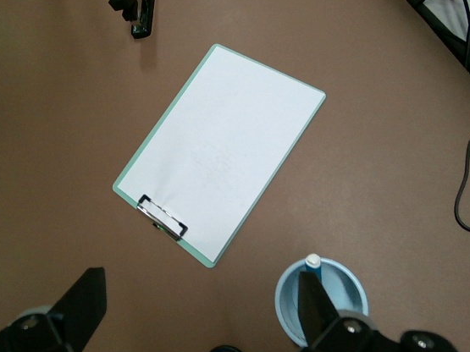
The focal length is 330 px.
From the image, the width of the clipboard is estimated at 12 inches.
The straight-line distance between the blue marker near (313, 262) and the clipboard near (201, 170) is 9 inches.
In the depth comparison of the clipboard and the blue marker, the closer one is the blue marker.
